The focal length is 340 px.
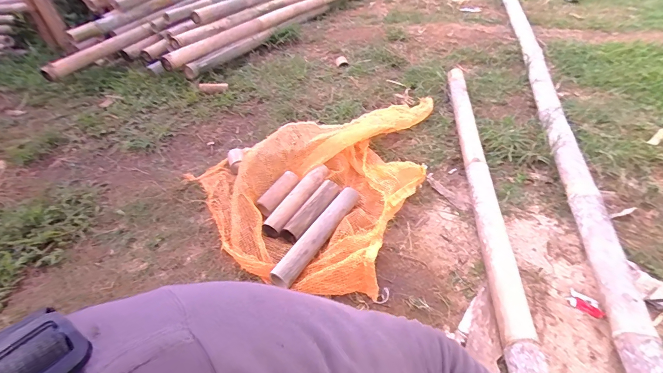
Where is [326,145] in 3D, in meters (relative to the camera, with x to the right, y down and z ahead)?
(-0.017, -0.145, 1.201)

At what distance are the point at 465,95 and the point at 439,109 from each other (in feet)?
0.43

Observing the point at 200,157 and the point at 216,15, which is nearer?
the point at 200,157

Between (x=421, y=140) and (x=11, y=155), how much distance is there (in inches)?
66.94

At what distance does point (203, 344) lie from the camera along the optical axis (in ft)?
0.47

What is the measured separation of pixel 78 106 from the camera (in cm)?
177.2

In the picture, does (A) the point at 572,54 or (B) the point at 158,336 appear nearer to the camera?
(B) the point at 158,336

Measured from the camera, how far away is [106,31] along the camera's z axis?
208.8 cm

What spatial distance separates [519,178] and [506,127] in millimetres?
282

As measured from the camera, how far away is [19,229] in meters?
1.06

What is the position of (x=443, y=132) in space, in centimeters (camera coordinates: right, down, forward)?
(45.8, -21.9, 137.9)

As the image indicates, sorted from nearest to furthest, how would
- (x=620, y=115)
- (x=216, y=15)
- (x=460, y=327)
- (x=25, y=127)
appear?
(x=460, y=327), (x=620, y=115), (x=25, y=127), (x=216, y=15)

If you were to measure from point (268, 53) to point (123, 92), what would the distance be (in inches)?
33.67

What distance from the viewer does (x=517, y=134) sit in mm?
1288

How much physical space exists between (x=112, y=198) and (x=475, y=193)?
124.0cm

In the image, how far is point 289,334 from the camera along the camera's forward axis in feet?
0.56

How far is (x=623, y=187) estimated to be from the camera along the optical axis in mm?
1124

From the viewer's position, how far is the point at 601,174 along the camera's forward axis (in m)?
1.16

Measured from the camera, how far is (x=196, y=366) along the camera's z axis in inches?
5.31

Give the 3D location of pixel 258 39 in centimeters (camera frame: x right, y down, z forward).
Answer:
(-46.7, -94.2, 217.2)

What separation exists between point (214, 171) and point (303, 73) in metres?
0.91

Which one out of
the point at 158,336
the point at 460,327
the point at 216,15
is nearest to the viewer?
the point at 158,336

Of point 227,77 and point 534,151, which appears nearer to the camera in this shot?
point 534,151
